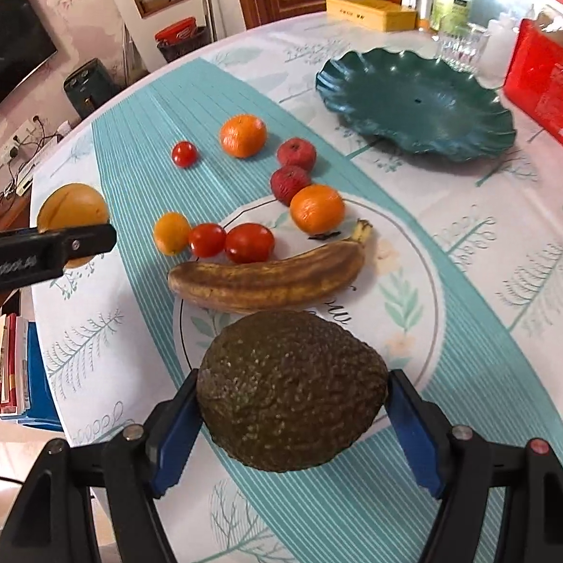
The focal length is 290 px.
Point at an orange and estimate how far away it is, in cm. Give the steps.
Location: (318, 208)
Opposite edges: (294, 223), (342, 197)
Size in pixels = sqrt((342 - 294)^2 + (223 - 197)^2) = 55 px
Physical size: about 4.0 cm
Distance from the camera = focal length * physical size / size in pixels = 290 * 4.0 / 55 = 21.1 cm
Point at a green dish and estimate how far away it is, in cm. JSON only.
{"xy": [416, 104], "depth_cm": 26.9}
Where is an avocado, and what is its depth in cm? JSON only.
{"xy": [293, 389], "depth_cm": 8.0}
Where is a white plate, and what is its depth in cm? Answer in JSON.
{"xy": [420, 300], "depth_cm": 20.2}
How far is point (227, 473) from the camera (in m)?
0.173
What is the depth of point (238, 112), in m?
0.295
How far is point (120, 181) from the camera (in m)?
0.280
